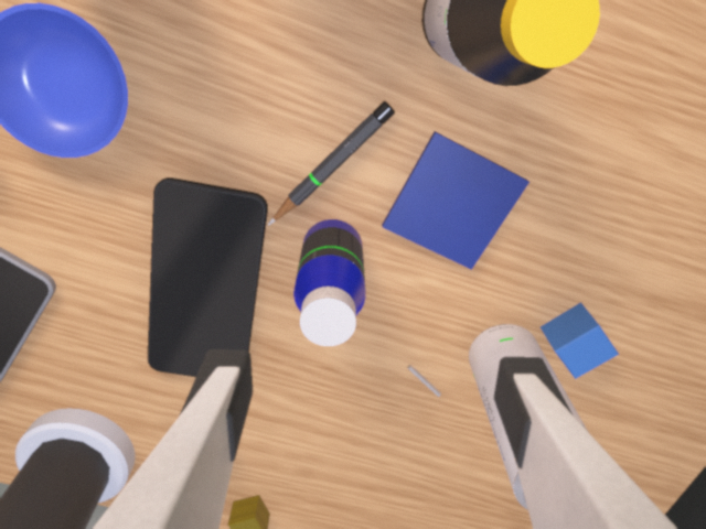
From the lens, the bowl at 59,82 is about 0.330 m away.
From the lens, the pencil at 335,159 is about 0.345 m away.
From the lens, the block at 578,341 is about 0.377 m away.
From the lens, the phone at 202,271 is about 0.380 m away.
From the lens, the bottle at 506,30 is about 0.190 m away.
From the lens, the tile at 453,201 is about 0.362 m away.
